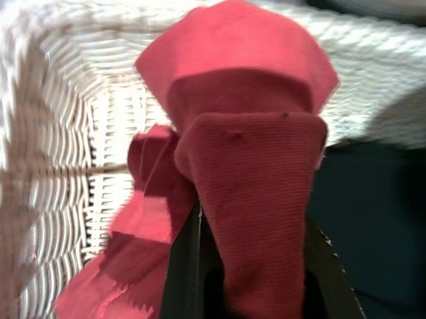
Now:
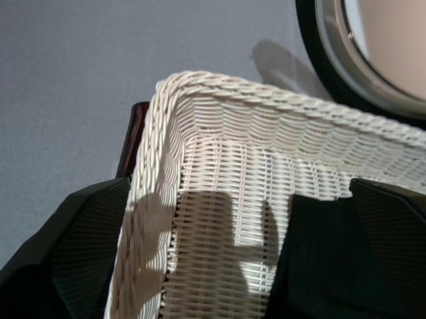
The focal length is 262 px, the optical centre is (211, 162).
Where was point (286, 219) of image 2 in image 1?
hidden
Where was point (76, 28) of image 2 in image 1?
out of view
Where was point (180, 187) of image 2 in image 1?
[92, 165]
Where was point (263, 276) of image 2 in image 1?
hidden
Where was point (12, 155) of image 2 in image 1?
out of view
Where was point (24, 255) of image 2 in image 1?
on the gripper
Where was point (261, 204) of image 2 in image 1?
hidden
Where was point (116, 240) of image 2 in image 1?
on the gripper
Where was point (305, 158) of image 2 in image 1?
hidden
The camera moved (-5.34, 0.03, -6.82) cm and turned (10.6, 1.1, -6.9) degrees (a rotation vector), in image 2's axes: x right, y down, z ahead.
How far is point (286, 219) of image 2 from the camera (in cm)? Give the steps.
Match in image 1: hidden, so can't triangulate
Estimated depth ≈ 23.8 cm
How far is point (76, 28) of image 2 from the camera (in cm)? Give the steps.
Match in image 1: out of view, so can't triangulate
Estimated depth ≈ 71.3 cm
